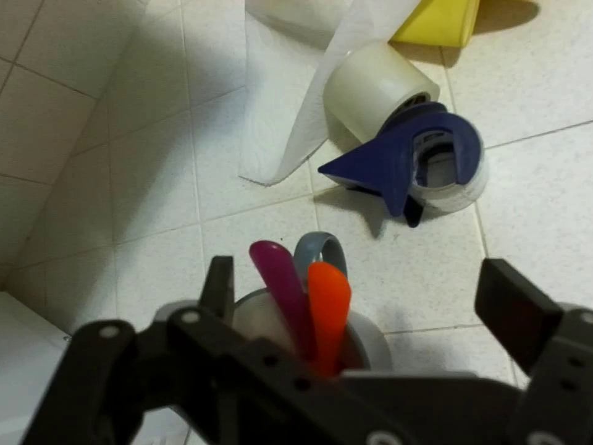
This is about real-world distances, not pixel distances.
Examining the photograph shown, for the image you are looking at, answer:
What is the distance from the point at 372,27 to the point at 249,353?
248mm

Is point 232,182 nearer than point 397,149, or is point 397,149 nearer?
point 397,149

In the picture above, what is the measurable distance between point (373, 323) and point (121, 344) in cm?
23.6

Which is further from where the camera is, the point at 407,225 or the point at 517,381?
the point at 407,225

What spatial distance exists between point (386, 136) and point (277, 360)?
7.99 inches

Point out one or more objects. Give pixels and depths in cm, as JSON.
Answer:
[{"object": "slim purple plastic handle", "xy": [286, 295], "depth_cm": 20.0}, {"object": "slim orange plastic handle", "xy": [329, 309], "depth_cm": 18.5}, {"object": "blue tape dispenser", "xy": [394, 161], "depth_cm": 26.6}, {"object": "cream-colored roll", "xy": [370, 92], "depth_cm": 28.3}]

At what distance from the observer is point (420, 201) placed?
0.28 metres

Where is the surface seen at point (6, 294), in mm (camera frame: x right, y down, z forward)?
(-317, 79, 477)

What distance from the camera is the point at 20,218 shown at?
48.1 cm

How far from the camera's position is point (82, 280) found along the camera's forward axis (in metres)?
0.45

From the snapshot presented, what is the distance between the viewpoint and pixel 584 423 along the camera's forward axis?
0.247ft

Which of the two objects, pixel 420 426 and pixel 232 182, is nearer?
pixel 420 426

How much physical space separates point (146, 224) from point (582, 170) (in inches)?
13.46

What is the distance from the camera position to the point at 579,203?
27.5 centimetres

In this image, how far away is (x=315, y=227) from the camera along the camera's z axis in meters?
0.34

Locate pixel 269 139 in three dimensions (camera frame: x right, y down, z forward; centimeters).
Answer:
(-2.3, -6.7, 36.7)

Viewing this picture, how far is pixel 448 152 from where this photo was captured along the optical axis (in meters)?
0.31

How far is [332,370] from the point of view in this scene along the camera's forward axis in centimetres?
19.7
